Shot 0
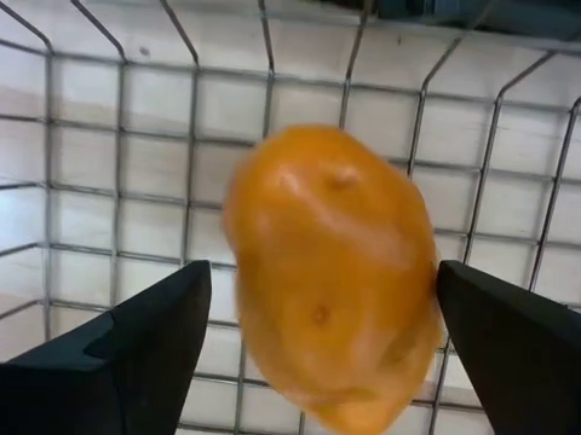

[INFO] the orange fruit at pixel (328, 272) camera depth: 10 centimetres
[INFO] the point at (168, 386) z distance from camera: 8 centimetres
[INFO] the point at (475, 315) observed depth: 9 centimetres
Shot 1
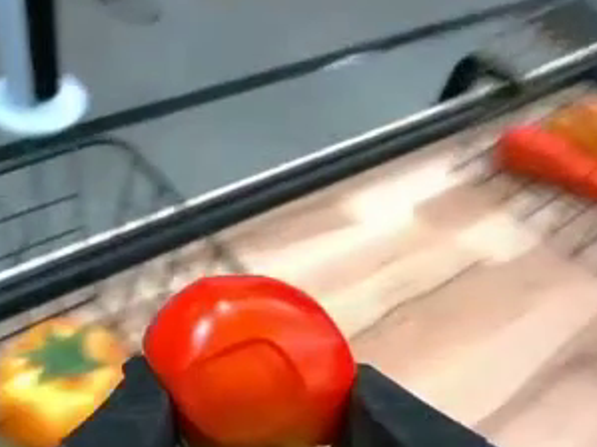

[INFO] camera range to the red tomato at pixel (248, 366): 9 centimetres
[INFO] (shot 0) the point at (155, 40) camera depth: 15 centimetres
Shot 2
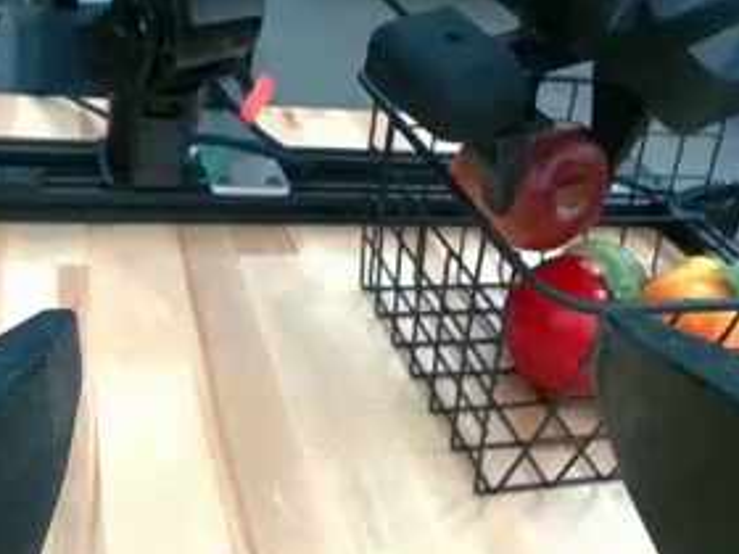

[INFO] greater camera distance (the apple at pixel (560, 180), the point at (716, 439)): the apple at pixel (560, 180)
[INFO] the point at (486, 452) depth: 41 centimetres
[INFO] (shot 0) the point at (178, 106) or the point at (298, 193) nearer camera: the point at (298, 193)
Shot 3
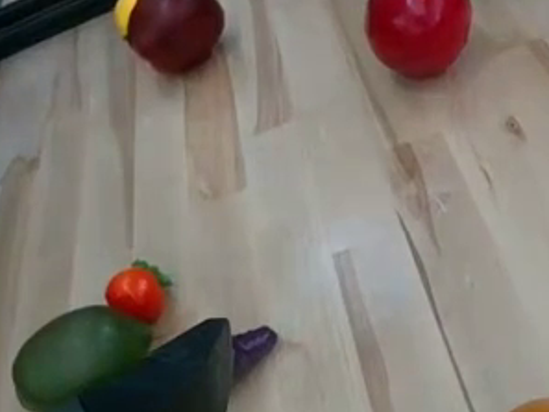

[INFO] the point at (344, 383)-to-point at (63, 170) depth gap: 22 centimetres
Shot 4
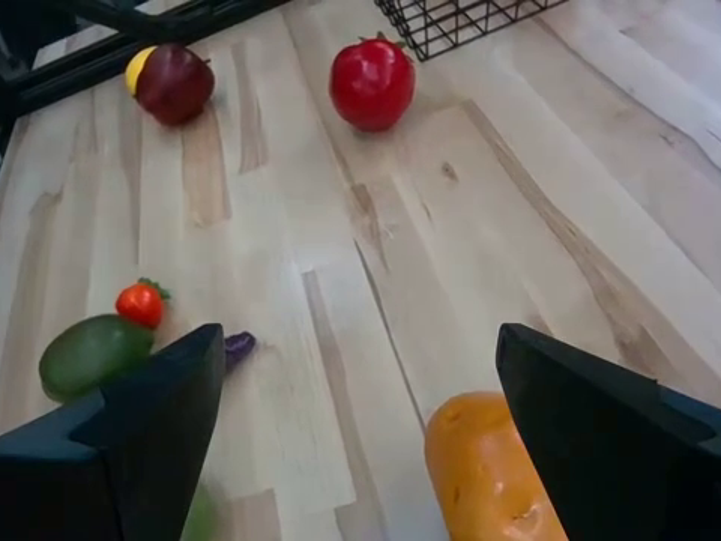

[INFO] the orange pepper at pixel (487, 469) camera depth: 20 centimetres
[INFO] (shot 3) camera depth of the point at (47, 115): 58 centimetres
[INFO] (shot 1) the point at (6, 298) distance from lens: 41 centimetres
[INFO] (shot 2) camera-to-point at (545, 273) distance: 45 centimetres
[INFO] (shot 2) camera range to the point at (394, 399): 43 centimetres
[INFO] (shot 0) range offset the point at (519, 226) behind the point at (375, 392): 5 centimetres
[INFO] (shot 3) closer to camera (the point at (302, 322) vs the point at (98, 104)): the point at (302, 322)
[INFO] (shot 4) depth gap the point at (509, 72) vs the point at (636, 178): 9 centimetres
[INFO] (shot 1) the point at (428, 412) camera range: 9 centimetres
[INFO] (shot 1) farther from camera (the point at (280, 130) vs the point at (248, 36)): the point at (248, 36)
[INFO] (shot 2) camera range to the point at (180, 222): 52 centimetres
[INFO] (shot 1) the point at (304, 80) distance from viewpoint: 221 centimetres
